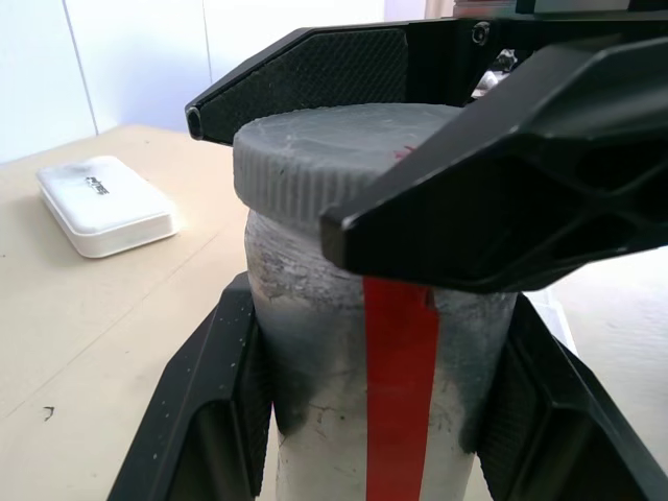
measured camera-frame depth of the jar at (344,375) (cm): 6
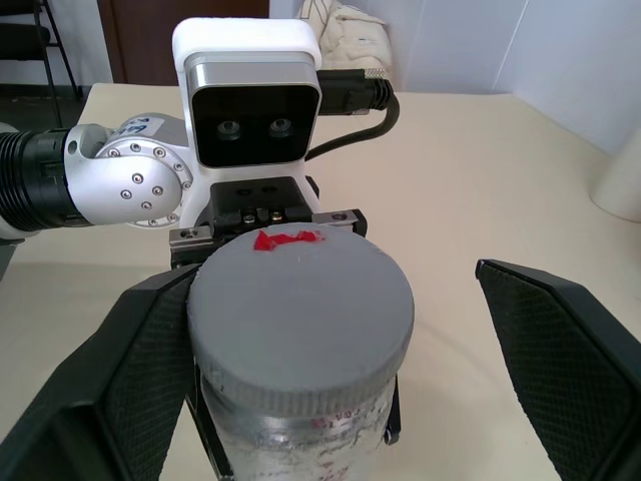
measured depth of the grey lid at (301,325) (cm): 8
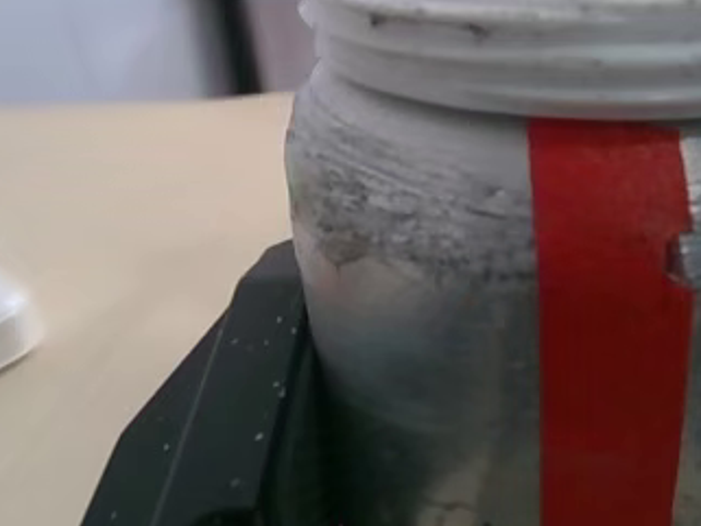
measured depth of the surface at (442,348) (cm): 6
